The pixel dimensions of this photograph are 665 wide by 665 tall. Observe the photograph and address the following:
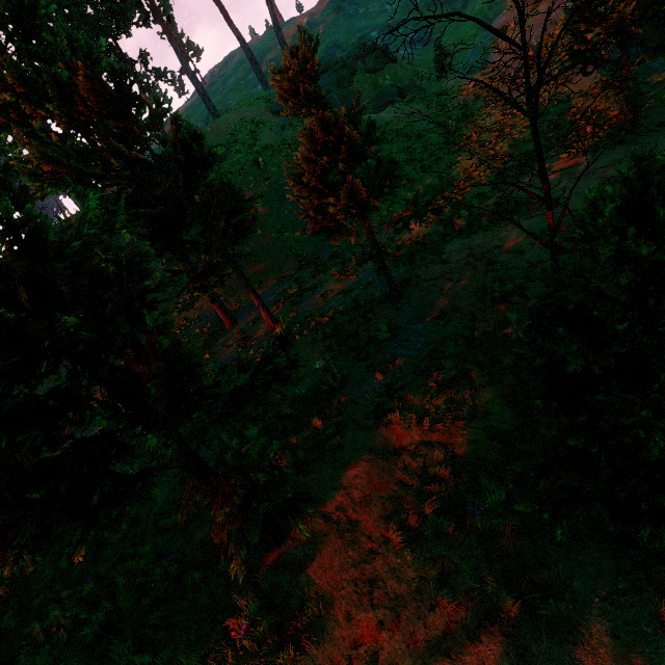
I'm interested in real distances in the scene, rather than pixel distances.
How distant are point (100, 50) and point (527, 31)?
2153 cm

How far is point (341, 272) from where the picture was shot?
13.7 m

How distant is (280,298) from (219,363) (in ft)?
14.3

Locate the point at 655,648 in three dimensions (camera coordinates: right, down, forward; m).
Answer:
(2.69, 2.64, 2.78)

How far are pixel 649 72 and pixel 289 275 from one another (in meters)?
15.8

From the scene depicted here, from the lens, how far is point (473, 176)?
47.2ft

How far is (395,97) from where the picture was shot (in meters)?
28.2

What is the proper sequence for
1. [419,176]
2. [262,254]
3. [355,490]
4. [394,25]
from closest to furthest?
1. [355,490]
2. [419,176]
3. [262,254]
4. [394,25]

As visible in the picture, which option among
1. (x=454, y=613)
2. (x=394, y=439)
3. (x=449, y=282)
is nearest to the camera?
(x=454, y=613)

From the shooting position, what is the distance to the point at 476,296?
757cm

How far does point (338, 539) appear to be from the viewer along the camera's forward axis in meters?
4.56

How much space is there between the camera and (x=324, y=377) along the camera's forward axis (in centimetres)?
669

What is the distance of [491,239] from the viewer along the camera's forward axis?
9.75 meters

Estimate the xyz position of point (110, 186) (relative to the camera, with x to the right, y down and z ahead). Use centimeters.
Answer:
(-652, -429, 977)

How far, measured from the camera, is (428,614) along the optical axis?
11.7 ft

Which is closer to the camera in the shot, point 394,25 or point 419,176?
point 419,176

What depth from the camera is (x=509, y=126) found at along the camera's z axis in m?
15.1

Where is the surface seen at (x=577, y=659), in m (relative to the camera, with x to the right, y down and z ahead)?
(2.14, 2.86, 2.91)

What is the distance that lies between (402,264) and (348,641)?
32.5ft

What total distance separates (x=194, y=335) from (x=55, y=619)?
11.1m

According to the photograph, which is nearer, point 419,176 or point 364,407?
point 364,407

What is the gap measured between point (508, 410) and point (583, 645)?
2654mm

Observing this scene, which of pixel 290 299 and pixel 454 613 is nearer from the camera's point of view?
pixel 454 613
